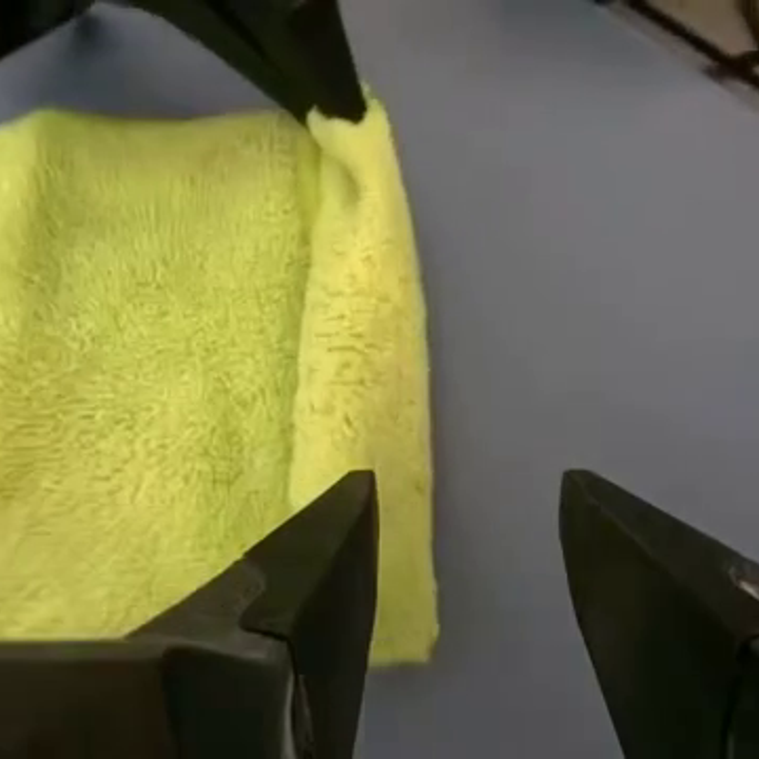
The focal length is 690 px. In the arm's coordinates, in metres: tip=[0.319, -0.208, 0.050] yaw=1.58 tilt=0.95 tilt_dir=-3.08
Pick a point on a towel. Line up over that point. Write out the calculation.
Towel: pixel (20, 361)
Going straight down, the gripper lands at: (467, 592)
Offset right in the image: about -0.113 m
Offset up in the image: about 0.060 m
Image right, in the arm's axes = (cos(yaw), sin(yaw)) = (cos(1.58), sin(1.58)) = (-0.009, 1.000)
Image up, in the arm's axes = (-sin(yaw), cos(yaw)) = (-1.000, -0.009)
Move = offset right * image right + offset up * image up = -0.113 * (-0.009, 1.000) + 0.060 * (-1.000, -0.009) = (-0.059, -0.114) m
New position = tip + move = (0.319, -0.208) + (-0.059, -0.114) = (0.260, -0.322) m
Length of the move = sqrt((-0.059)^2 + (-0.114)^2) = 0.128 m
Lined up before moving (within 0.02 m)? 0.128 >= 0.02, so no
